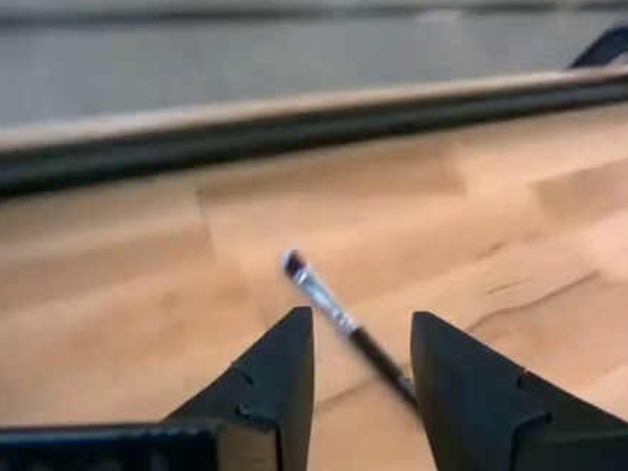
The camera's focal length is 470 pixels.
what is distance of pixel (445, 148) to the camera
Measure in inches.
12.6

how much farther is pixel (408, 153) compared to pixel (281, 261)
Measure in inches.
2.5

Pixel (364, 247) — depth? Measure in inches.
10.3

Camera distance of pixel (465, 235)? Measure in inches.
11.4

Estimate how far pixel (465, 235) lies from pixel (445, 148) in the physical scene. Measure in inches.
2.7

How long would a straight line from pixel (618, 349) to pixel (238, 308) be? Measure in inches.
9.1

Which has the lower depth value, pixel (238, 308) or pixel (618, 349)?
pixel (238, 308)

